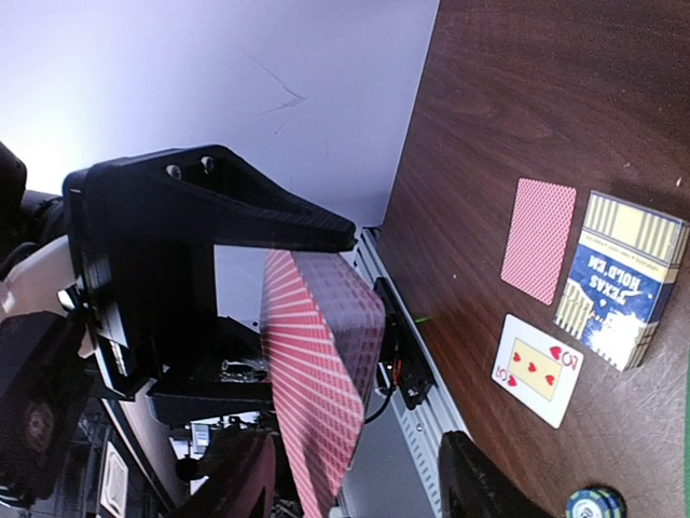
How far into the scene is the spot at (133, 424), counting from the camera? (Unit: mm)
The depth is 3869 mm.
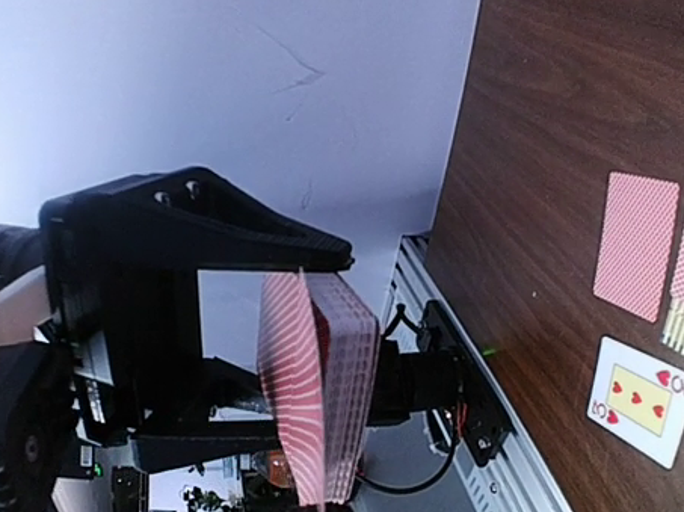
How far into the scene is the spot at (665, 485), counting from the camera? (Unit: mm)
The depth is 259 mm.
